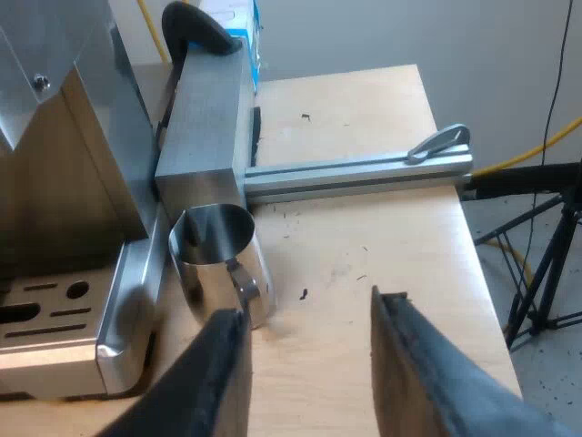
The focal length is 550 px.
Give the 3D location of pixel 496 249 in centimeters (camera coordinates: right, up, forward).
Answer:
(52.2, -5.7, 147.4)

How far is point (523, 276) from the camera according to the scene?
1.377 metres

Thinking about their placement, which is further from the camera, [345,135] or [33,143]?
[345,135]

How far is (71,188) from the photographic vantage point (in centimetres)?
47.6

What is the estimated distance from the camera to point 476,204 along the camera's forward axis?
1.630m

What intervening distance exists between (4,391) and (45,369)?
52 millimetres

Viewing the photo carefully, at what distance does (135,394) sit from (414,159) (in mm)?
348

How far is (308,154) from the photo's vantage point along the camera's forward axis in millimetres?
667

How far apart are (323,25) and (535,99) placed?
0.568 m

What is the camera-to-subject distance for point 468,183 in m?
0.601

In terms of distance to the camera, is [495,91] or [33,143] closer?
[33,143]

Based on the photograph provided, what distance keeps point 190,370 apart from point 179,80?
62.3cm

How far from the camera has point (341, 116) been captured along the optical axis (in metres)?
0.717

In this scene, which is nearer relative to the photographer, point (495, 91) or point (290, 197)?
point (290, 197)

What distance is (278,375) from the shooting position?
45.1 centimetres

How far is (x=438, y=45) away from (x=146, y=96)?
0.825m

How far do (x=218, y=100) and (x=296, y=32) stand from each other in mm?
702

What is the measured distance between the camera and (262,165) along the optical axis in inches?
25.98

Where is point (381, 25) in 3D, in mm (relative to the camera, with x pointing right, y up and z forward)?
(184, 452, 1248)

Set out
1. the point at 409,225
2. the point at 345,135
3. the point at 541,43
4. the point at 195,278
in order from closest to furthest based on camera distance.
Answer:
the point at 195,278 → the point at 409,225 → the point at 345,135 → the point at 541,43

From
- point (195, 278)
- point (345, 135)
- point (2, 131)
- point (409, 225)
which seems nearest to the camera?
point (2, 131)

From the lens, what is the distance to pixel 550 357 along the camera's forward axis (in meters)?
1.224

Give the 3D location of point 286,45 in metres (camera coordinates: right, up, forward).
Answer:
(-0.028, 0.417, 1.276)
